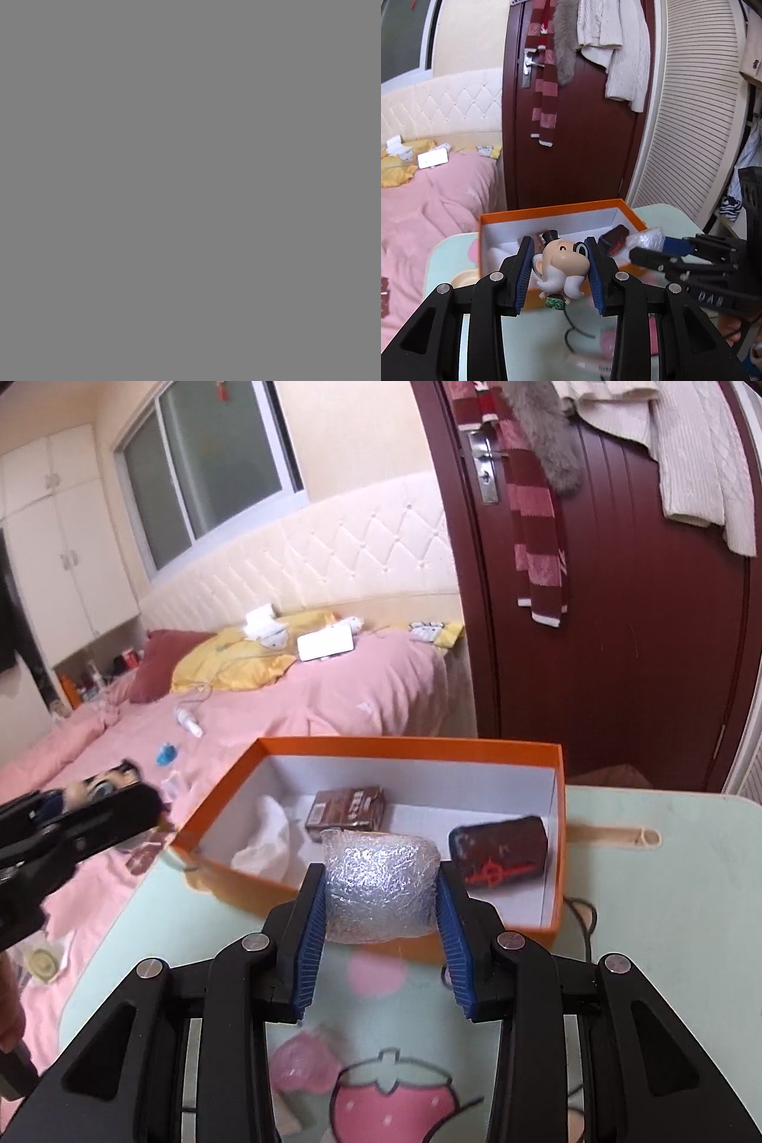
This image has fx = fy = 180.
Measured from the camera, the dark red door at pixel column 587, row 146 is 98.5cm away.
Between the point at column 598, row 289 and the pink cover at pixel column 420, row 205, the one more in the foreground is the point at column 598, row 289.
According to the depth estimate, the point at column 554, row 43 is 58.5cm from the camera.
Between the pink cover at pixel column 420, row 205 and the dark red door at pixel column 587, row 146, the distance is 84.9cm.
